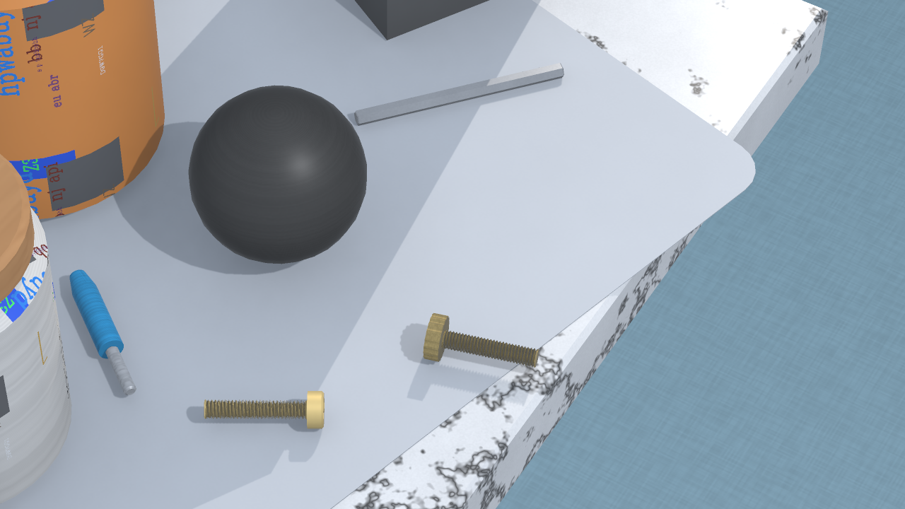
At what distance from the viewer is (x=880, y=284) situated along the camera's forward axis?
6.455 ft

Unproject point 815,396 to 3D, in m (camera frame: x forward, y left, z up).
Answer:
(1.894, -0.271, -0.106)

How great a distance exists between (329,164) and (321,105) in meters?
0.021

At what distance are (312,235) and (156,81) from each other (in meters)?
0.082

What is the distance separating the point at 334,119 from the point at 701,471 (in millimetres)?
1105

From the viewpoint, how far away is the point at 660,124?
2.791 feet

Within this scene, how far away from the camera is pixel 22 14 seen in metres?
0.743

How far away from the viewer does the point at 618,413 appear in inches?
74.00

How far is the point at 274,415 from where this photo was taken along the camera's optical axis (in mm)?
759

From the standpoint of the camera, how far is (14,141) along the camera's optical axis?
78.1 cm

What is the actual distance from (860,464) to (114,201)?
3.676 feet

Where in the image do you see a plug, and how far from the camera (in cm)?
(100, 326), 77.8 cm

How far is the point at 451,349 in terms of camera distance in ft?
2.552

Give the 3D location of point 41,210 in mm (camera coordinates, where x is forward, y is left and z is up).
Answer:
(806, 131, 14)

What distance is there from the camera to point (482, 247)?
813mm

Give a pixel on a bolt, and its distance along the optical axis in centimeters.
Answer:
(471,344), 77.5 centimeters

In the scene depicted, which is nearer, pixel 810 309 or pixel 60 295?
pixel 60 295

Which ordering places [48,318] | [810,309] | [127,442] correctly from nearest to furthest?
[48,318] → [127,442] → [810,309]

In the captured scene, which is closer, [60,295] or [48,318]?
[48,318]
